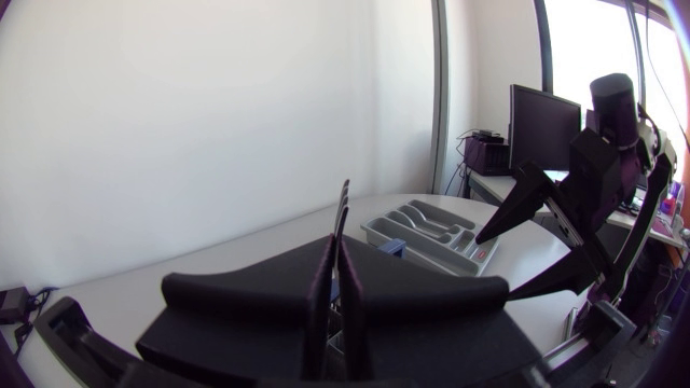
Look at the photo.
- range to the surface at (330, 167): 36.6in
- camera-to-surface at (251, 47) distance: 24.8in
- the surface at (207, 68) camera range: 22.2in
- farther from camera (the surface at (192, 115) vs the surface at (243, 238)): the surface at (243, 238)
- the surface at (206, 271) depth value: 21.6in
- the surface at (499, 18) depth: 58.6in
